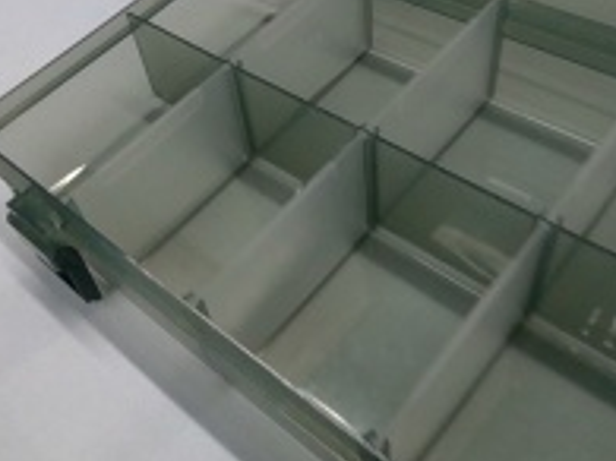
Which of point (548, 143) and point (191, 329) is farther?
point (548, 143)

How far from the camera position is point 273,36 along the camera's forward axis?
8.01 inches

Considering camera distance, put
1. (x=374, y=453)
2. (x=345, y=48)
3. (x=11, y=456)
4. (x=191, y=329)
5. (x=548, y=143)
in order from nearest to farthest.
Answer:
(x=374, y=453), (x=191, y=329), (x=11, y=456), (x=548, y=143), (x=345, y=48)

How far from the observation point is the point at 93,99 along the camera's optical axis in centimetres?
22.0

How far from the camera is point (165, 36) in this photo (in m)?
0.207

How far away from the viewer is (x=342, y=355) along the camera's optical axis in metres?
0.182

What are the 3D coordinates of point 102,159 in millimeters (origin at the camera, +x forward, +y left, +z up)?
(231, 71, 25)

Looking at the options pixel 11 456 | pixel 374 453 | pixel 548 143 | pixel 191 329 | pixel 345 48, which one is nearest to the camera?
pixel 374 453

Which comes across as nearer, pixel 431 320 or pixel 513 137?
pixel 431 320

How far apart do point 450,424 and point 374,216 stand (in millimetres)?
60

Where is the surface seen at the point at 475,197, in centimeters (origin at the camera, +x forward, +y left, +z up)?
(16.2, -3.8, 0.8)

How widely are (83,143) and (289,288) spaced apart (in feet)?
0.308

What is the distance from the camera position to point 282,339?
0.186m

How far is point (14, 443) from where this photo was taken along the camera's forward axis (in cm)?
17.4

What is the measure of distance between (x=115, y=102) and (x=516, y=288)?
0.144 m

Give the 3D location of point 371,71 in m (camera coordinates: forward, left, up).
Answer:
(0.244, -0.022, 0.057)

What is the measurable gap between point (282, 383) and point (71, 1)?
224mm

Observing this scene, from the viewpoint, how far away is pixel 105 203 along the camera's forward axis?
0.178 meters

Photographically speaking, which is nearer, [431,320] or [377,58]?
[431,320]

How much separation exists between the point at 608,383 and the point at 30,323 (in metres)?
0.153

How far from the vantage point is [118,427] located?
0.173 m

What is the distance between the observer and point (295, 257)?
0.174 meters

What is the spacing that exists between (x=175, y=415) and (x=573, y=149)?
140 millimetres
